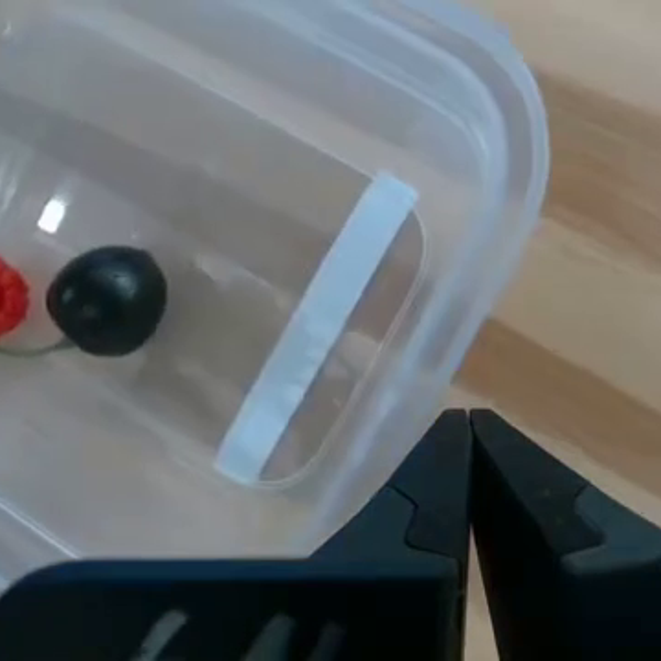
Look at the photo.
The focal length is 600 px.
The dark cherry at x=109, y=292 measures 2.8cm across.
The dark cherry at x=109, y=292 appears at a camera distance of 14.0cm.
